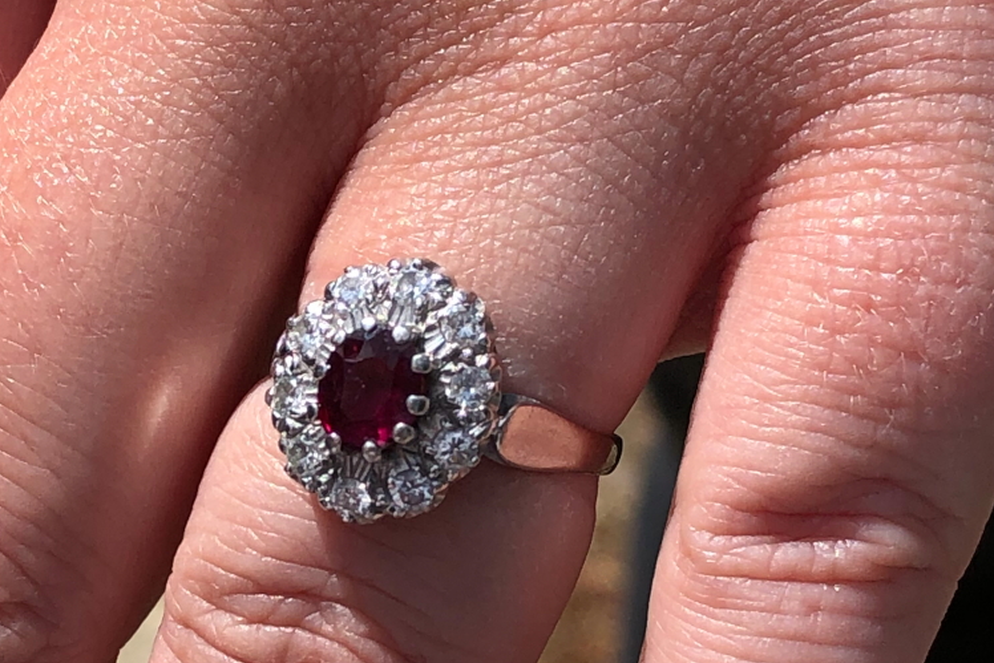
the cluster ring near (407, 397) width, estimated (millimetres) = 20
the cluster ring near (407, 397) camera distance (millimetres) = 117
distance camera to the red gemstone near (368, 388) (millimetres) = 119
